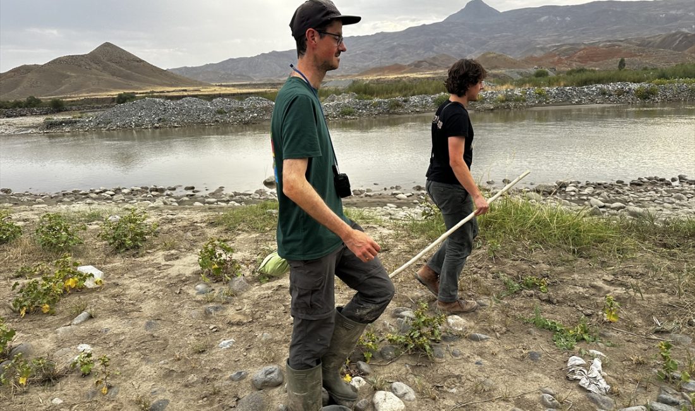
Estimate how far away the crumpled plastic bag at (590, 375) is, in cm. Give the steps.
Opposite edges: (566, 375), (604, 375)
True size ≈ 24.4 cm
Apparent size = 604 - 566 = 38 px
Focal length ≈ 450 px
Distance = focal length * true size / apparent size = 450 * 24.4 / 38 = 288.9 cm
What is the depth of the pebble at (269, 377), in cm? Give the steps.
Opposite edges: (251, 380), (283, 374)
True size ≈ 21.7 cm
Apparent size = sqrt((283 - 251)^2 + (380 - 374)^2) = 33 px
Distance = focal length * true size / apparent size = 450 * 21.7 / 33 = 295.9 cm
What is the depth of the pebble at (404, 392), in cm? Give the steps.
Opposite edges: (390, 385), (415, 397)
True size ≈ 17.5 cm
Apparent size = sqrt((415 - 390)^2 + (397 - 385)^2) = 28 px
Distance = focal length * true size / apparent size = 450 * 17.5 / 28 = 281.2 cm
